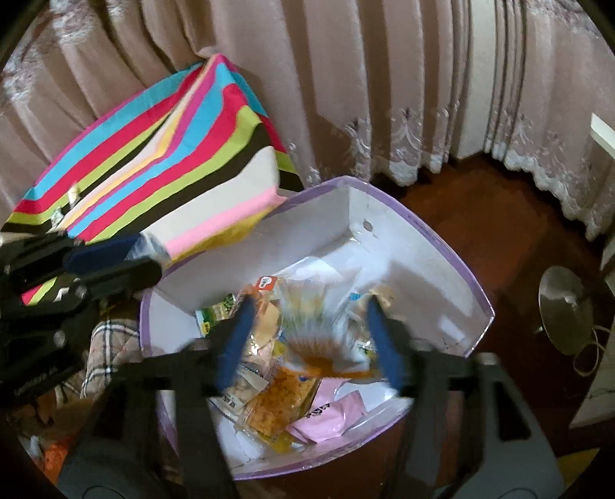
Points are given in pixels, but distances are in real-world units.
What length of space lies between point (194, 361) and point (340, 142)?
770 millimetres

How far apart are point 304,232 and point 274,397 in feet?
0.689

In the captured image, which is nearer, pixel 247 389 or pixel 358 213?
pixel 247 389

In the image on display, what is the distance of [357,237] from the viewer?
0.344 m

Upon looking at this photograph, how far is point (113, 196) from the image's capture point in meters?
0.349

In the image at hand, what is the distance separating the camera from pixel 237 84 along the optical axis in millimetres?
324

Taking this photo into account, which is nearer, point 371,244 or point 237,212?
point 237,212

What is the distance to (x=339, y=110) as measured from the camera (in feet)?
2.074

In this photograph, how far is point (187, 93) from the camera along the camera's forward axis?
40.0 centimetres

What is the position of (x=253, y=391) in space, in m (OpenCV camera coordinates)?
(-0.062, 0.160, 0.210)

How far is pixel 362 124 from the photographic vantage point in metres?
0.675

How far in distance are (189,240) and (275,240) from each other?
114 millimetres

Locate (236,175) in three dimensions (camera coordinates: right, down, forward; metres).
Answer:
(-0.087, -0.076, 0.258)

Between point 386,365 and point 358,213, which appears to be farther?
point 358,213

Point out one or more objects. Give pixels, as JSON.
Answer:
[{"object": "yellow-and-orange packet", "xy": [319, 334]}, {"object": "plaid cloth", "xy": [108, 346]}]

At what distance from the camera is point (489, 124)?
778 millimetres

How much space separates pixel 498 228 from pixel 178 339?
3.870 ft

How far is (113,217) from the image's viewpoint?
11.44 inches
